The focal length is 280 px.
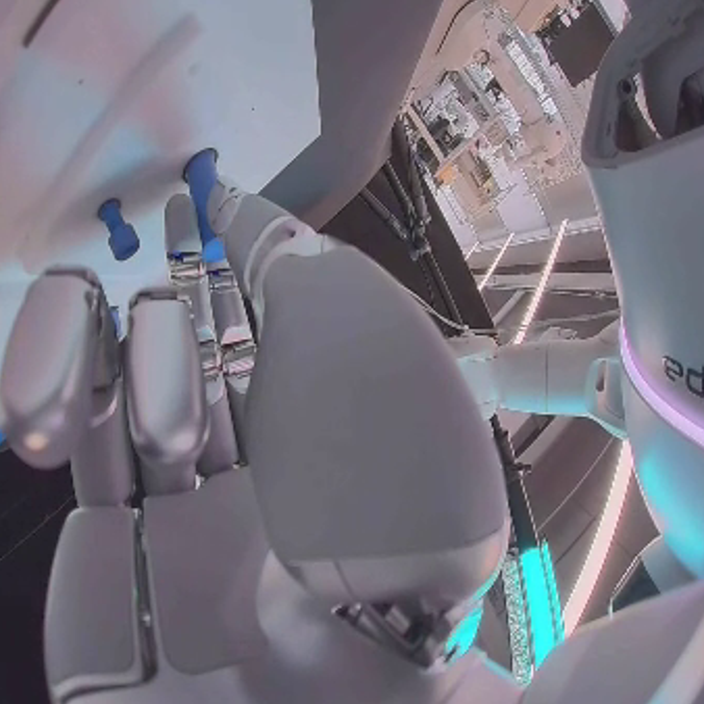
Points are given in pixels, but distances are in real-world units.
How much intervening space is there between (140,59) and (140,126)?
2.4 centimetres

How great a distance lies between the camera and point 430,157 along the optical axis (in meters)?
2.783

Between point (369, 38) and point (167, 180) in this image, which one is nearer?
point (167, 180)

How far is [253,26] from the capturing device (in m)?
0.075

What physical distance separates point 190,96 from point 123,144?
32 millimetres

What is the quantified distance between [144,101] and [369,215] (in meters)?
0.641

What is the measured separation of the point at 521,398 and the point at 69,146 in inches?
21.01

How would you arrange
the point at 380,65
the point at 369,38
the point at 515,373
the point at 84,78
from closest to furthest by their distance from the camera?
the point at 84,78
the point at 369,38
the point at 380,65
the point at 515,373

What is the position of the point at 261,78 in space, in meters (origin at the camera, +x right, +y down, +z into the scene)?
(-0.040, -0.106, 0.104)

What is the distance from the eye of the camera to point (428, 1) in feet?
0.479

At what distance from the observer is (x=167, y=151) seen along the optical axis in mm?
91

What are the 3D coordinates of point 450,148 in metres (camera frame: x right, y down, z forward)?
(1.191, -1.743, 2.770)

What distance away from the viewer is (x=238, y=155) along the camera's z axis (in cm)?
14.3

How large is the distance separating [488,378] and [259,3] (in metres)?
0.479

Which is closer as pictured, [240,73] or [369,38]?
[240,73]

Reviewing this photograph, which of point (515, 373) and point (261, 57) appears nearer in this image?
point (261, 57)

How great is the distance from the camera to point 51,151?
44 millimetres

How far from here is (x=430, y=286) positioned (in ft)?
2.256

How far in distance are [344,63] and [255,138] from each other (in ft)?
0.252

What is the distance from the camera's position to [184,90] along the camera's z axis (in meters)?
0.075

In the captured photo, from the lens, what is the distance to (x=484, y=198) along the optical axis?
301.8 centimetres

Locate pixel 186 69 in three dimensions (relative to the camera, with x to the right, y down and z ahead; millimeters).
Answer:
(-57, -83, 69)

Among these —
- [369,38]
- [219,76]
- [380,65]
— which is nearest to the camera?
[219,76]
